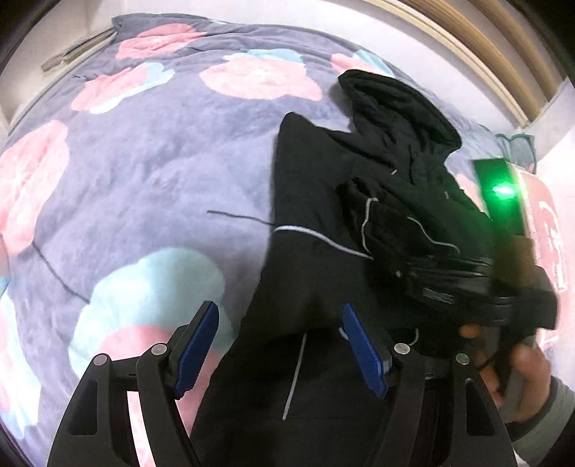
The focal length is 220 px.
How far is the spot at 429,163 from me, looking through this camera? Report lengths in centimetres.
33.6 centimetres

Which is nearer in depth, the spot at 417,182 or the spot at 307,306?
the spot at 307,306

Please report the distance between the lens and the spot at 320,319. Report lengths in centimetres.
19.8 centimetres

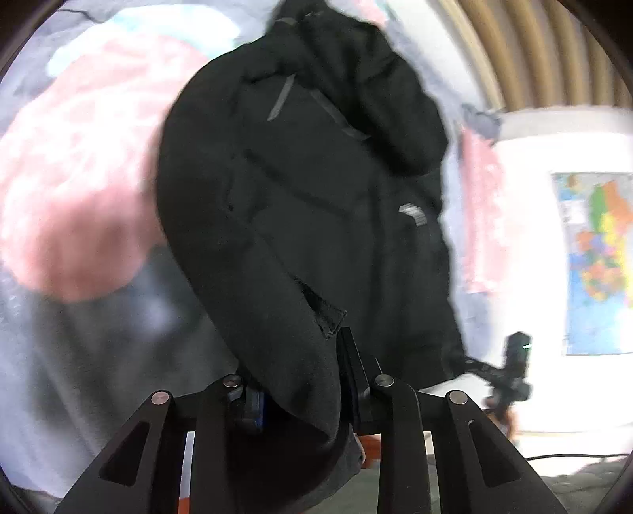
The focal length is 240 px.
How far is the spot at 376,301 from me, looking through this camera? Report lengths in centimetres.
26.6 centimetres

Which is nearer in depth, the spot at 387,113 or the spot at 459,128?
the spot at 387,113

Please report the distance between the lens and the spot at 104,300. Report lengths in centimetres.
10.5 centimetres

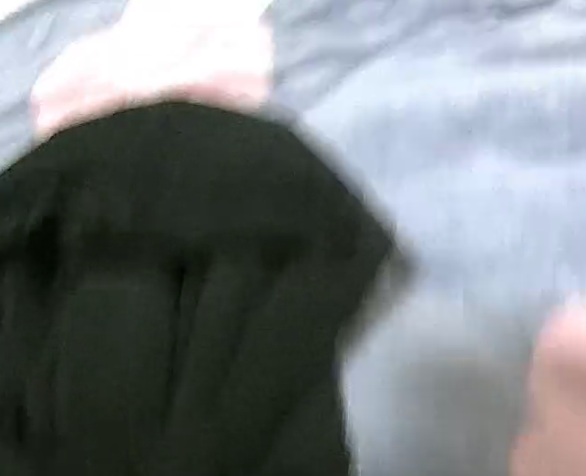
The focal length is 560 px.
How far is the spot at 351,460 from me, looking through this camera? Report lengths in centimetres.
21.0 centimetres

Which is nearer in depth, the spot at 220,468 or the spot at 411,317?
the spot at 220,468

Please report the distance between the lens and the spot at 192,29. Report lengths in centimetres.
42.4 centimetres

